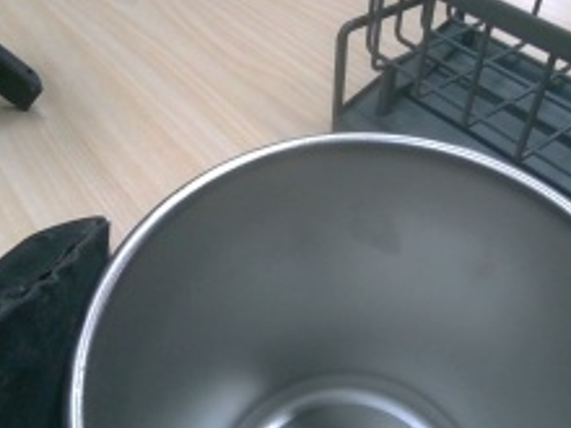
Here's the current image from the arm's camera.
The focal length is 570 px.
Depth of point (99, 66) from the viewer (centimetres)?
Point (99, 66) sits about 35.0 cm away.
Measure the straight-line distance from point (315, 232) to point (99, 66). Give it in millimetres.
Best guess: 300 mm.
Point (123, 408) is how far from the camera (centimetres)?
The depth is 7.6 cm.
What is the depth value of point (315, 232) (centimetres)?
Roughly 9.2 cm from the viewpoint.
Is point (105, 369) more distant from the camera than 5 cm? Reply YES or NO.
YES
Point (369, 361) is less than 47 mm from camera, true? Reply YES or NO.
NO
